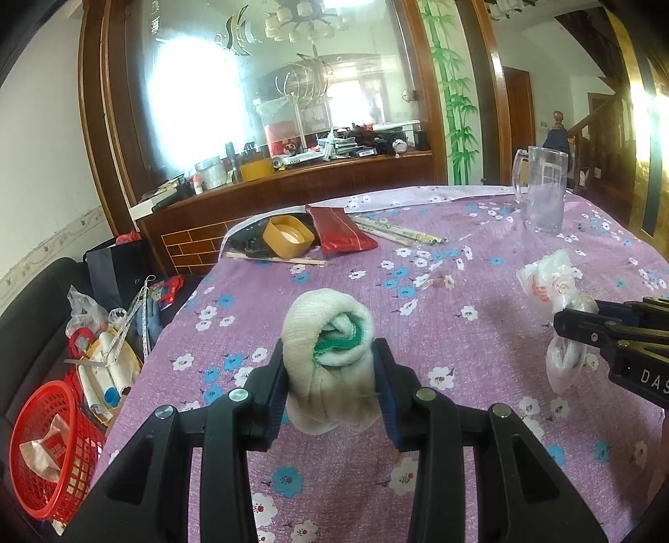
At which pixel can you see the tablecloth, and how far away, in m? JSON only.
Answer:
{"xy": [481, 342], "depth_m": 0.196}

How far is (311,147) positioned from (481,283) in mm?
730

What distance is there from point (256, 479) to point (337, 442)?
0.064 meters

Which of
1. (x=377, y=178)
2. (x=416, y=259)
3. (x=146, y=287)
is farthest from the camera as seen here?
(x=146, y=287)

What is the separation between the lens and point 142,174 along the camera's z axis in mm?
873

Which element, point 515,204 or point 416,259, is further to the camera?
point 515,204

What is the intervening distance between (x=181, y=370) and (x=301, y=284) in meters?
0.181

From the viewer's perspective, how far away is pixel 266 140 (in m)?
0.809

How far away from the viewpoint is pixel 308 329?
0.099 meters

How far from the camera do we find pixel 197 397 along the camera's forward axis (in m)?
0.195

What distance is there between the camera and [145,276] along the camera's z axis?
0.933 metres

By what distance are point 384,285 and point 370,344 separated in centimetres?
18.8

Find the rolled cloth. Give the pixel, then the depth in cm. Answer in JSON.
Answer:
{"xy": [328, 359], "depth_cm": 10.3}

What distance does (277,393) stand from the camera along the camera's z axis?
0.270ft

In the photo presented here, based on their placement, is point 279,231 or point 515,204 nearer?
point 279,231

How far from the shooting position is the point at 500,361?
0.174 meters

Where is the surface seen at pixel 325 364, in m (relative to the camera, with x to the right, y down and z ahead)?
(-0.003, 0.035, 0.102)

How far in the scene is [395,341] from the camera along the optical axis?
221mm

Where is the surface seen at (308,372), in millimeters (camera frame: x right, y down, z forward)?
(-9, 36, 95)
